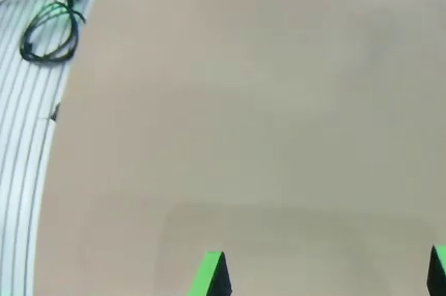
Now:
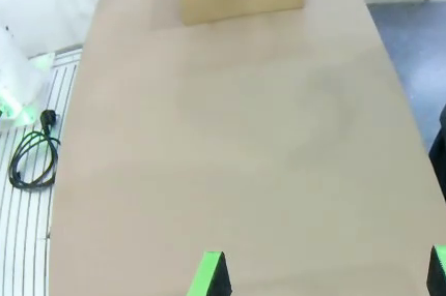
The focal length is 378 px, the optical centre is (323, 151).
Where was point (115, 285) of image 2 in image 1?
[122, 183]
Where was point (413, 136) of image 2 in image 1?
out of view
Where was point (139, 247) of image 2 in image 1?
[157, 146]
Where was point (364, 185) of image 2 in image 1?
[411, 131]
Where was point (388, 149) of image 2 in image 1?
[441, 100]
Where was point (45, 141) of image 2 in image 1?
[66, 14]
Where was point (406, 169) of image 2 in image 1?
out of view
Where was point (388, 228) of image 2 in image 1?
[426, 181]
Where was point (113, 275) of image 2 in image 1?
[122, 172]
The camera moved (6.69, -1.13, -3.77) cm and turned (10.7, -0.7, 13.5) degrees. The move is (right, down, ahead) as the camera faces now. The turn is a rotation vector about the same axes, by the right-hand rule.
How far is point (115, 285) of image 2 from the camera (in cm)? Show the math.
Same point in image 1: (122, 183)
Lens distortion: too large to triangulate
Estimated depth ≈ 43.9 cm
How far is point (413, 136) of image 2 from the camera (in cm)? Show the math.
Same point in image 1: out of view, so can't triangulate
Estimated depth ≈ 57.6 cm
